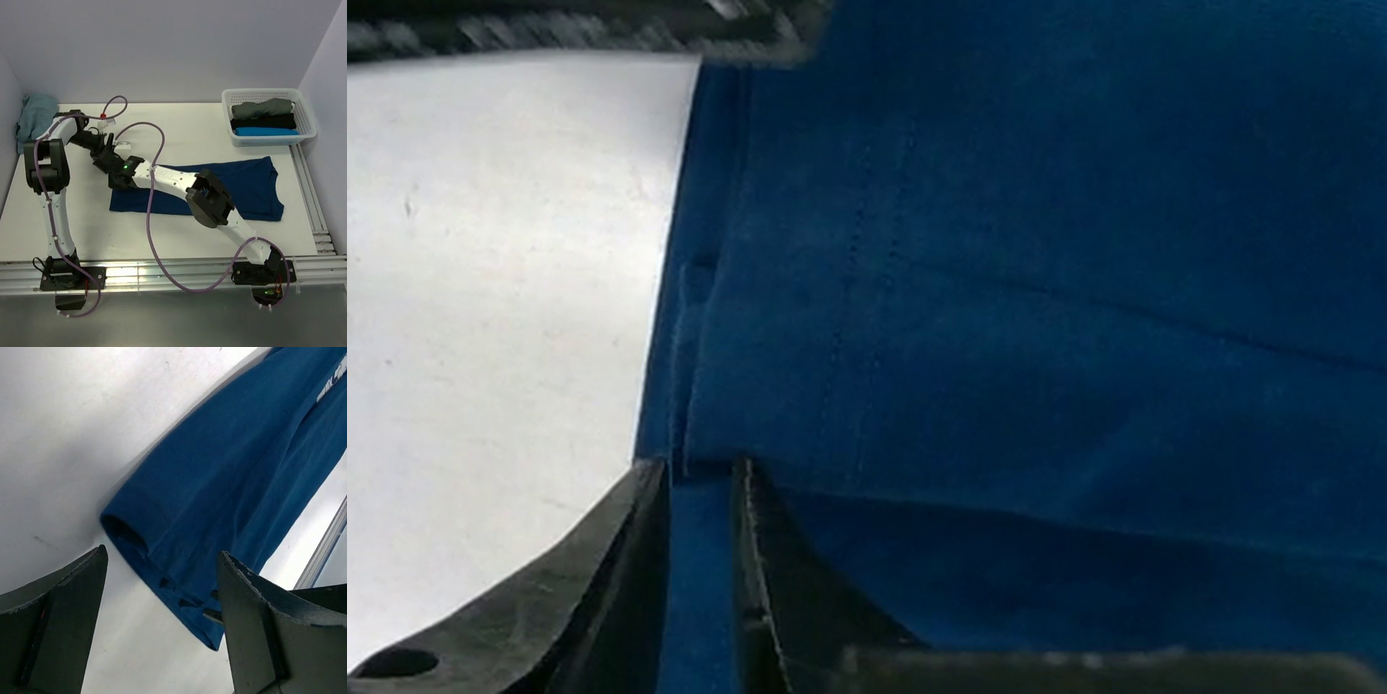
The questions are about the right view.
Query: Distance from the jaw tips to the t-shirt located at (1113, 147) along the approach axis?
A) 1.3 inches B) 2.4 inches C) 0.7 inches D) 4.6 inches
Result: A)
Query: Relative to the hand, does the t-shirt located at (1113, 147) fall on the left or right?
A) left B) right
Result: B)
